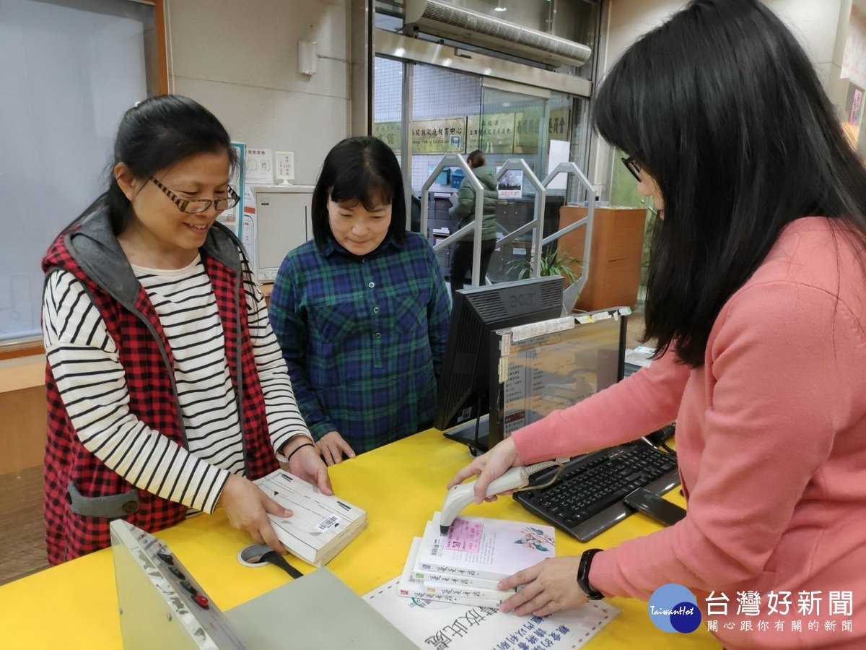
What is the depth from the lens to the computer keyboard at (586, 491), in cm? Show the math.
Edge pixels: (548, 523), (672, 450)
True span across the view ≈ 29.1 cm
Span in the image = √((672 − 548)² + (523 − 450)²) = 144 px
Focal length ≈ 600 px
Depth = focal length × true span / span in the image = 600 × 29.1 / 144 = 121.2 cm
